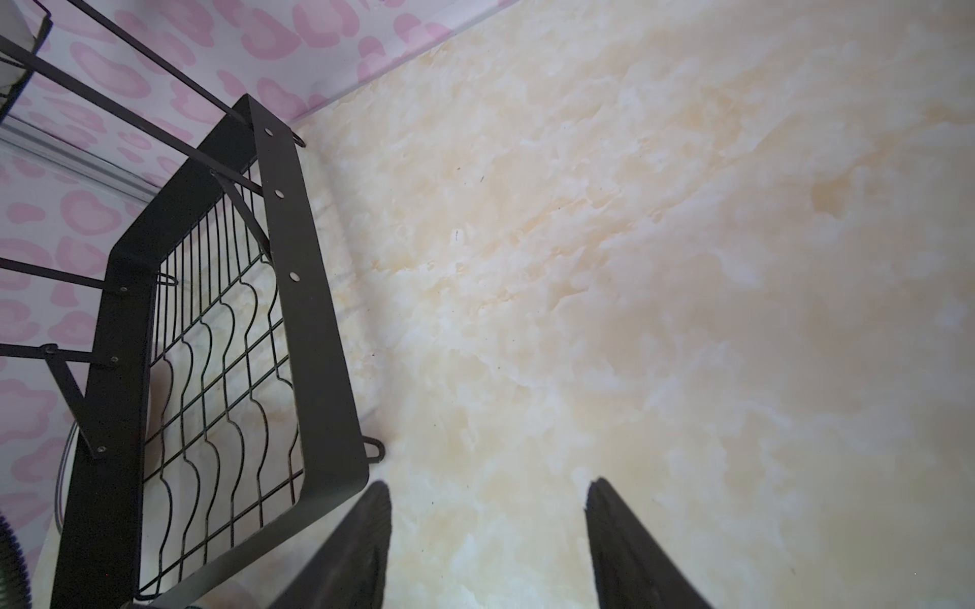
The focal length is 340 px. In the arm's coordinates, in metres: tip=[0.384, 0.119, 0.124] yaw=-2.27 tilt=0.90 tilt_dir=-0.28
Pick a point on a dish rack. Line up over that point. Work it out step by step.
Dish rack: pixel (312, 295)
Going straight down, the gripper lands at: (579, 468)
Gap right in the image ~ -0.188 m
Gap up in the image ~ 0.111 m
Image right, in the arm's axes = (cos(yaw), sin(yaw)) = (cos(-2.27), sin(-2.27)) = (-0.644, -0.765)
Image up, in the arm's axes = (-sin(yaw), cos(yaw)) = (0.765, -0.644)
Move = gap right * image right + gap up * image up = -0.188 * (-0.644, -0.765) + 0.111 * (0.765, -0.644) = (0.206, 0.072) m
Goal = tip + move = (0.384, 0.119) + (0.206, 0.072) = (0.590, 0.191) m
Distance to move = sqrt(0.206**2 + 0.072**2) = 0.218 m
Already lined up (within 0.02 m)? 0.218 >= 0.02, so no
